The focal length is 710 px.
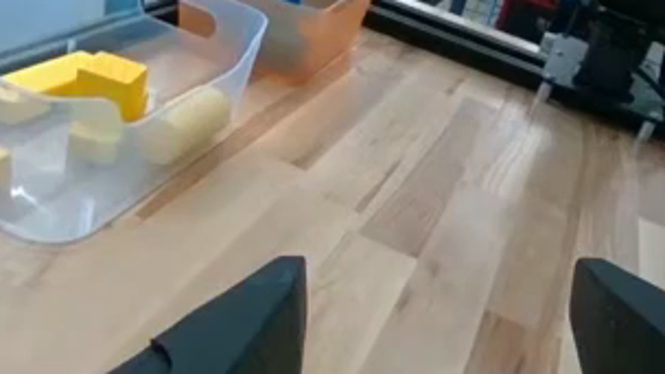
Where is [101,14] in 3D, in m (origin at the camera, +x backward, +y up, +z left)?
(-0.512, 0.123, 0.162)

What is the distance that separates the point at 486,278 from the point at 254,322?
13.27 inches

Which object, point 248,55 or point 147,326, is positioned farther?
point 248,55

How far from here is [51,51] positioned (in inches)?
18.80

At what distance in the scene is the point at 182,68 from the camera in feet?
1.781

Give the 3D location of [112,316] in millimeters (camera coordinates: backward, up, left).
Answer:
(-311, -55, 93)

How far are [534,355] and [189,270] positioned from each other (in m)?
0.177

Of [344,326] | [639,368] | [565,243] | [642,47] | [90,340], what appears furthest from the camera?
[642,47]

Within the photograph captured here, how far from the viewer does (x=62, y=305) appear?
31.0 centimetres

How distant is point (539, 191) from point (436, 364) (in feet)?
0.748

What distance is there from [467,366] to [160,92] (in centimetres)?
28.7

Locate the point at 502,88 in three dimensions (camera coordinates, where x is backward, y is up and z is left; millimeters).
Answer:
(-700, 99, -171)

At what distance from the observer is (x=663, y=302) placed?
85 mm

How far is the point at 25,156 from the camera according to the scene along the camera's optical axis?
0.319 meters

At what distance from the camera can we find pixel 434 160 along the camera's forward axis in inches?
20.42

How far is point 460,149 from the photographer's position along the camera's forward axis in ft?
1.802

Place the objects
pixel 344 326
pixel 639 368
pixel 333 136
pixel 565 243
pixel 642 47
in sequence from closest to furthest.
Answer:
pixel 639 368 < pixel 344 326 < pixel 565 243 < pixel 333 136 < pixel 642 47

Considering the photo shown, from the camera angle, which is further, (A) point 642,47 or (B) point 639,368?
(A) point 642,47

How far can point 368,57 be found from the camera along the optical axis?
67.8cm

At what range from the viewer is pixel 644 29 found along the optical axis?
0.668m

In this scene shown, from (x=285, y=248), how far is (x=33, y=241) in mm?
121

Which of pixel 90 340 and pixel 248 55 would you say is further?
pixel 248 55

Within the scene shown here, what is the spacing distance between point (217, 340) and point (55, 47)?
45.1 centimetres
